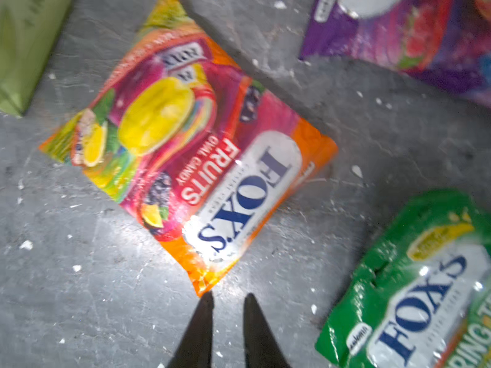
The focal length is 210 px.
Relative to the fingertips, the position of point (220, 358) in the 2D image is lower.
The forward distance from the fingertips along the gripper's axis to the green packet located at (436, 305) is 2.0 cm.
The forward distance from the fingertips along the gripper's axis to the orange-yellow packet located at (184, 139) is 6.4 cm.
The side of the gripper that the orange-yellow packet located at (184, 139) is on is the left.
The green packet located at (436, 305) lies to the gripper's right.
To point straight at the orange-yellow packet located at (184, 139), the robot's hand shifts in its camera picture up.
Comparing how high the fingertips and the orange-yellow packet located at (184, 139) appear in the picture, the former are lower.
